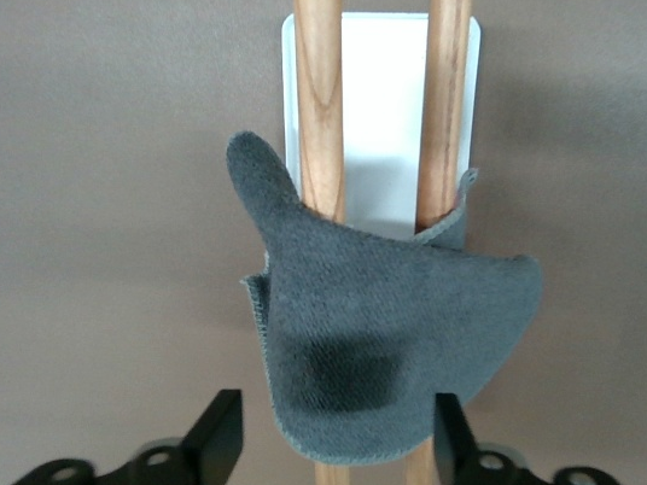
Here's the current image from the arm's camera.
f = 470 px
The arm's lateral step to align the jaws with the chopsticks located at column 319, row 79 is 4 millimeters to the left.
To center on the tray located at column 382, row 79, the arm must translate right.
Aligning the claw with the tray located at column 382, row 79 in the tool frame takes 18 millimeters to the right and 146 millimeters up.
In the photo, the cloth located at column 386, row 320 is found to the right of the gripper.
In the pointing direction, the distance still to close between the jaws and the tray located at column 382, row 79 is 94 millimeters.
